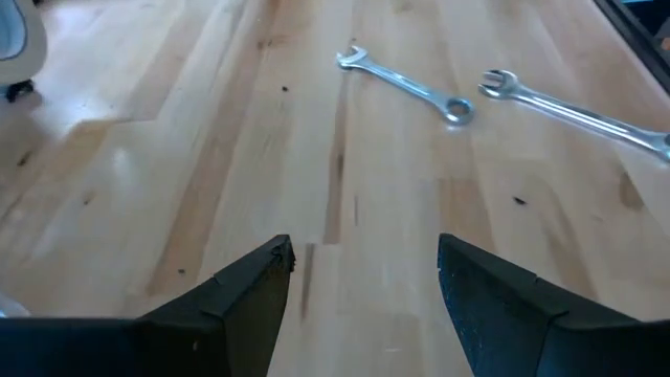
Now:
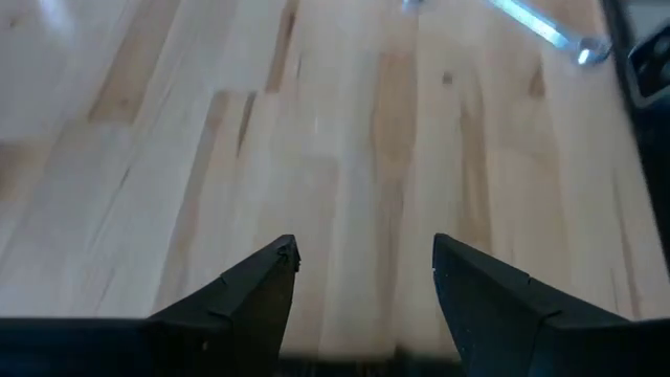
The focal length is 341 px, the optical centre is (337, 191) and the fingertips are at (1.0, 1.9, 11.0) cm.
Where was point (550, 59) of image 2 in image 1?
[632, 163]
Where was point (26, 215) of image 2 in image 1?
out of view
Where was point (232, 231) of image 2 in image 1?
out of view
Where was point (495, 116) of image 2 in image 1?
[591, 237]
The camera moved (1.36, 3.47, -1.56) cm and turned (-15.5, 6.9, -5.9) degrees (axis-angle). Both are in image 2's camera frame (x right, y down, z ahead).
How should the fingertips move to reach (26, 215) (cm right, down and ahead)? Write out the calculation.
Match in image 1: out of view, so can't triangulate
Depth ≈ 18.8 cm
Right of the camera ≈ -17.4 cm
Down from the camera ≈ 1.3 cm
From the fingertips = (right, down, depth) − fingertips = (-17.4, 1.3, 18.8) − (1.0, 1.9, 11.0) = (-18.4, -0.6, 7.8) cm
Is that point where the fingertips would close? no
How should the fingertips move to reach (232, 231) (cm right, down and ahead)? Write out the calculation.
Match in image 1: out of view, so can't triangulate
Depth ≈ 18.8 cm
Right of the camera = (x − centre x) × depth ÷ focal length = (232 − 337) × 18.8 ÷ 341 = -5.8 cm
Down from the camera = (y − centre y) × depth ÷ focal length = (231 − 191) × 18.8 ÷ 341 = 2.2 cm
From the fingertips = (right, down, depth) − fingertips = (-5.8, 2.2, 18.8) − (1.0, 1.9, 11.0) = (-6.8, 0.3, 7.8) cm
Is that point where the fingertips would close? no
